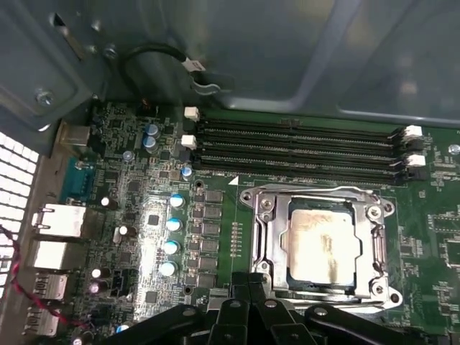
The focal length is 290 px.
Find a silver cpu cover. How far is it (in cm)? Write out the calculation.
Position in the image: (320, 251)
Opposite edges: (252, 246), (385, 250)
Size in the image = √((385 - 252)² + (250 - 246)²) = 133 px
Physical size ≈ 8.3 cm
Distance from the camera = focal length · physical size / size in the image = 290 · 8.3 / 133 = 18.1 cm
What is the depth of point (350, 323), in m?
0.099
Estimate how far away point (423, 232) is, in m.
0.185
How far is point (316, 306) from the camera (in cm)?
11.0
